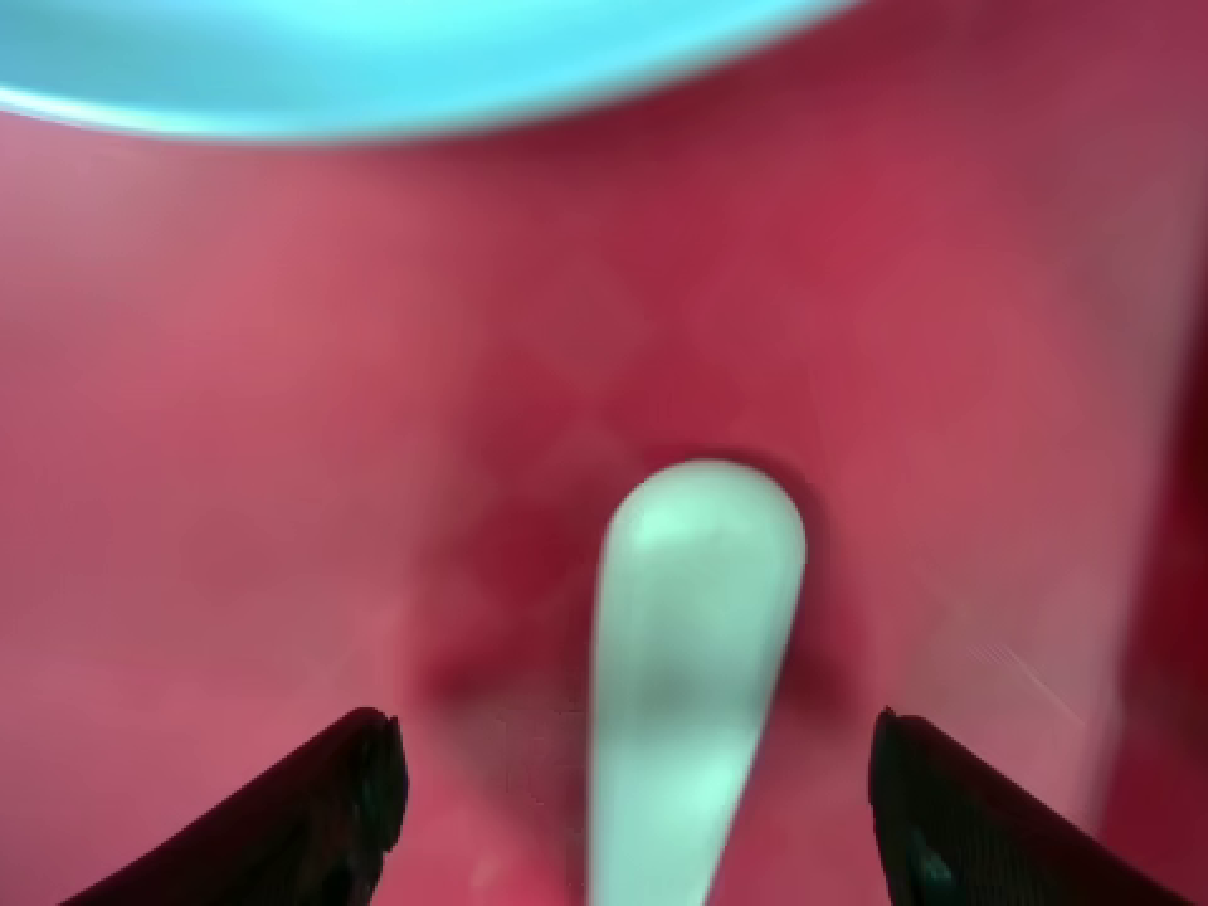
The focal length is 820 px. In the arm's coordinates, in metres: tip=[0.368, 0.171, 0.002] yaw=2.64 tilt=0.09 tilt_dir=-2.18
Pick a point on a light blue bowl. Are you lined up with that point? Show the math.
Light blue bowl: pixel (245, 71)
Spot straight below the gripper: (634, 723)
Offset right in the image ~ -0.031 m
Offset up in the image ~ 0.072 m
Image right, in the arm's axes = (cos(yaw), sin(yaw)) = (cos(2.64), sin(2.64)) = (-0.877, 0.481)
Image up, in the arm's axes = (-sin(yaw), cos(yaw)) = (-0.481, -0.877)
Move = offset right * image right + offset up * image up = -0.031 * (-0.877, 0.481) + 0.072 * (-0.481, -0.877) = (-0.007, -0.078) m
Target = tip + move = (0.368, 0.171) + (-0.007, -0.078) = (0.361, 0.093) m
Length of the move = sqrt((-0.007)**2 + (-0.078)**2) = 0.078 m
Lined up (within 0.02 m)? 0.078 >= 0.02, so no
